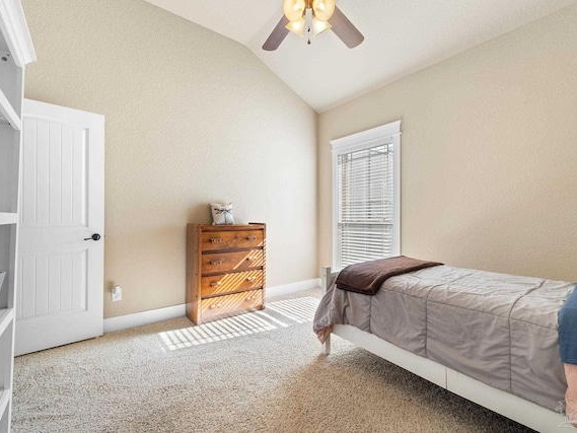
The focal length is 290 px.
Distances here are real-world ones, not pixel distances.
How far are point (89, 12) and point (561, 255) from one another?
4480 mm

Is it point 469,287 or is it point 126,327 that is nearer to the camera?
point 469,287

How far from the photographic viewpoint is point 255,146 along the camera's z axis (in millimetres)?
3741

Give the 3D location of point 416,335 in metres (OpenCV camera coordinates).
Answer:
(0.73, 0.68, 1.67)

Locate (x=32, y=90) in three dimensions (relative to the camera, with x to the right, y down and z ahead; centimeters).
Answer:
(-210, -104, 239)

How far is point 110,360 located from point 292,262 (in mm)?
2416

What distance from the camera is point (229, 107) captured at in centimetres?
351

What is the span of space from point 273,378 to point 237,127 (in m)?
2.77

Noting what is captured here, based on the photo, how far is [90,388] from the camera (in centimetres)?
185

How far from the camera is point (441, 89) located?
2960 mm

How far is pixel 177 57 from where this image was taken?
3137 millimetres

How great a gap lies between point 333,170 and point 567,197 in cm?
249

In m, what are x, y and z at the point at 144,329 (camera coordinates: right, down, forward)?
(-1.40, 1.09, 2.83)

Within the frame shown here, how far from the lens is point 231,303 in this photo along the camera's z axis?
3155 millimetres

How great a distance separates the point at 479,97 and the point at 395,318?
224cm

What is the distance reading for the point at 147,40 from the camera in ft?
9.68

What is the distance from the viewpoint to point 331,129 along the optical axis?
4.20 m

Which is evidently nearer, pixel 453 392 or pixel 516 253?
pixel 453 392

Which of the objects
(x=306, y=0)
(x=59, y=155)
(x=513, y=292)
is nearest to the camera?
(x=513, y=292)

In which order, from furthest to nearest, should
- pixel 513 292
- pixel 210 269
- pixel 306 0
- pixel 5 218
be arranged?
pixel 210 269, pixel 306 0, pixel 513 292, pixel 5 218

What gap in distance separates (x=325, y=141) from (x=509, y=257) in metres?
2.67

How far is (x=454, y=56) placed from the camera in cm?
286
